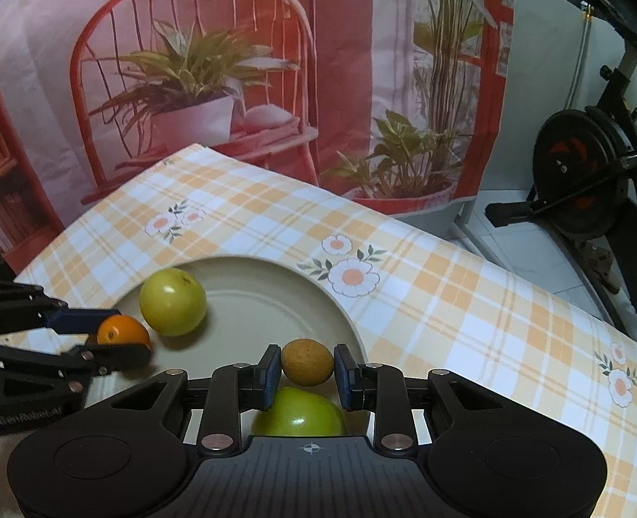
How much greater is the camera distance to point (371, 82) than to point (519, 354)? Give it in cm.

32.7

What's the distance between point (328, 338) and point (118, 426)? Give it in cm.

14.4

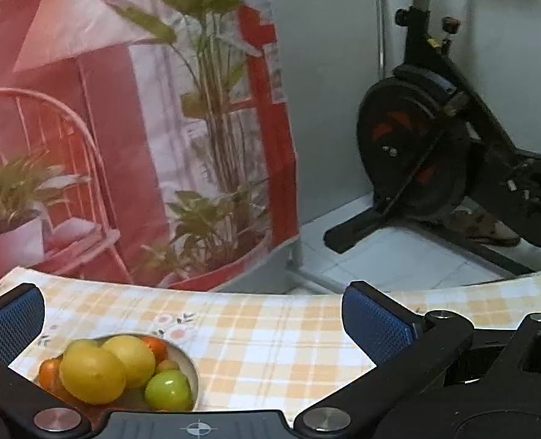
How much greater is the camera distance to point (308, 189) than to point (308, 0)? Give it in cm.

24.9

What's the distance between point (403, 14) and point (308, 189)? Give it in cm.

69.9

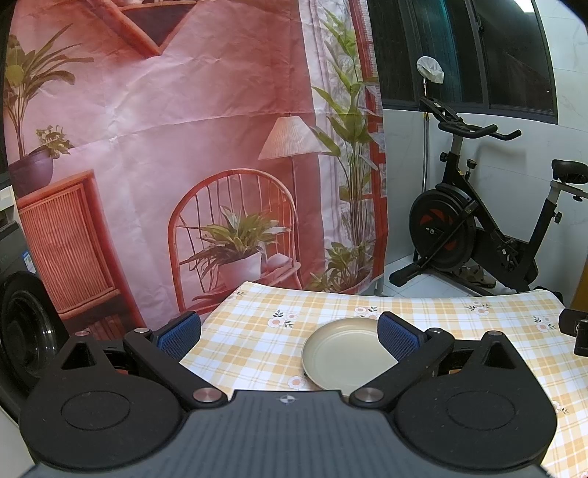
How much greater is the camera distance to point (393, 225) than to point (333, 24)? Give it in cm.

90.7

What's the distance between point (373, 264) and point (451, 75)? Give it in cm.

148.2

